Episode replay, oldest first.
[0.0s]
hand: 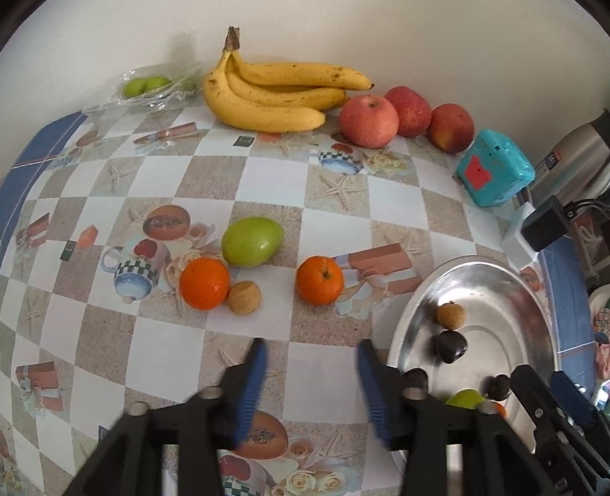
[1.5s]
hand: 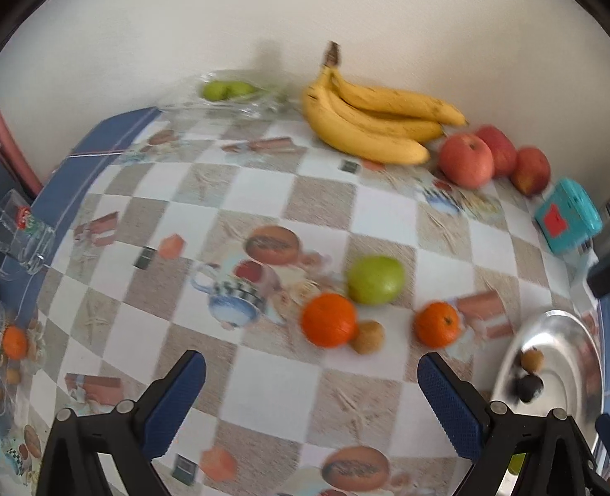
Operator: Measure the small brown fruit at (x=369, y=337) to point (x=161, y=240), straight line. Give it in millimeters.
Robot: 219 mm.
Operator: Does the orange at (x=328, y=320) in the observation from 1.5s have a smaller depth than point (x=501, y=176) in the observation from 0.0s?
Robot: Yep.
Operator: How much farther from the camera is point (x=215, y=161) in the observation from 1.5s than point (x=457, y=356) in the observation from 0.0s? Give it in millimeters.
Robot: 121 mm.
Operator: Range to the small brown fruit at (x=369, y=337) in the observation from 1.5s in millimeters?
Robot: 168 mm.
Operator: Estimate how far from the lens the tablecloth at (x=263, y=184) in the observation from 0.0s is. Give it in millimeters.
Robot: 251 mm.
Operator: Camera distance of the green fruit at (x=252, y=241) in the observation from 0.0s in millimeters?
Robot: 187 mm.
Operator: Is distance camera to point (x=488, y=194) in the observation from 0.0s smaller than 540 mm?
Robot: Yep.
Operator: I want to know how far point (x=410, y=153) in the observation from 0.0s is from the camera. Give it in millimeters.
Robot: 314 mm.
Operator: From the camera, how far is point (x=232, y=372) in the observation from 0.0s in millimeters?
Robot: 87 mm.
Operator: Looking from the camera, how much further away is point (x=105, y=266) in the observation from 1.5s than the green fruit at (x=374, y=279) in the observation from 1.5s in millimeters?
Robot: 43 mm.
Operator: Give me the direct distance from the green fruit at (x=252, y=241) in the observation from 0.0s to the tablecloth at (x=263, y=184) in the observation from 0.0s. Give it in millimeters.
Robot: 88 mm.
